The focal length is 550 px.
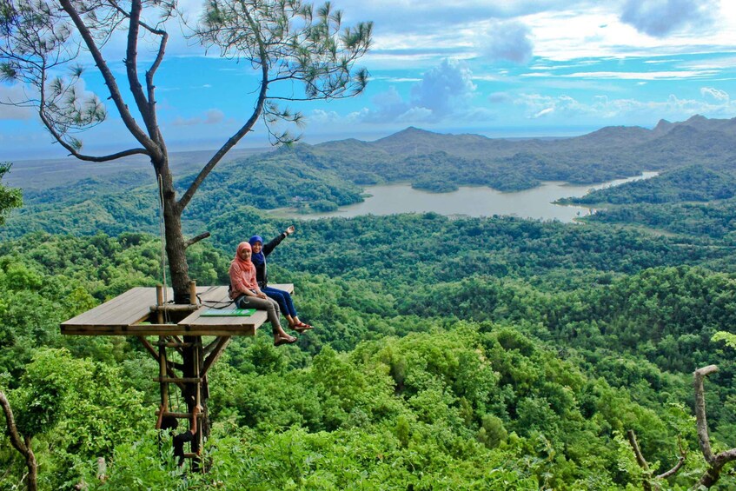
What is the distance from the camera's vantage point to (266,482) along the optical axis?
4.14 m

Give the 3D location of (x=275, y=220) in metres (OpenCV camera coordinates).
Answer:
(-10.91, -2.96, 64.69)

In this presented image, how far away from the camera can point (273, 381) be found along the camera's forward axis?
488 inches

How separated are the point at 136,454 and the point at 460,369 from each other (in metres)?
12.6

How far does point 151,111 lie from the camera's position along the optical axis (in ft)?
17.5

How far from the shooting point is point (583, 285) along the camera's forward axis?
40188 millimetres

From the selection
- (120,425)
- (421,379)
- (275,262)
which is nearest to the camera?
(120,425)

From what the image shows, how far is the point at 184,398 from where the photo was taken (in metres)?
5.50

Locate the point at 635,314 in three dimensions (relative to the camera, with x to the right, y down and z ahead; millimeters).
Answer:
(13965, 3582, 28766)

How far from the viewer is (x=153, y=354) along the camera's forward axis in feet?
17.4

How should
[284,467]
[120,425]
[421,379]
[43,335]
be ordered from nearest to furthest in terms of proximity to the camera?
[284,467]
[120,425]
[43,335]
[421,379]

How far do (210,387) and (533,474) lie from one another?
7.11 metres

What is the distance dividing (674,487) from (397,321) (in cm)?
2536

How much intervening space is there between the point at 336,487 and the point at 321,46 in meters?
4.39

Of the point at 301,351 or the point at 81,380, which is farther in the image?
the point at 301,351

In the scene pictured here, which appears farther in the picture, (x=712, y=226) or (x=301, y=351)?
(x=712, y=226)

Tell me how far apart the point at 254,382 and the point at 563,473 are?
694 centimetres

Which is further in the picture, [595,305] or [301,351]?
[595,305]

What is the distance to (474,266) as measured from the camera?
53438 millimetres

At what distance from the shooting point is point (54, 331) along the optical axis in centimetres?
1123

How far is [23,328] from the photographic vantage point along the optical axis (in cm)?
1062

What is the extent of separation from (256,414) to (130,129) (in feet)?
23.5

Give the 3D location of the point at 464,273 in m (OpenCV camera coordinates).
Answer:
(9.11, 2.63, 52.09)
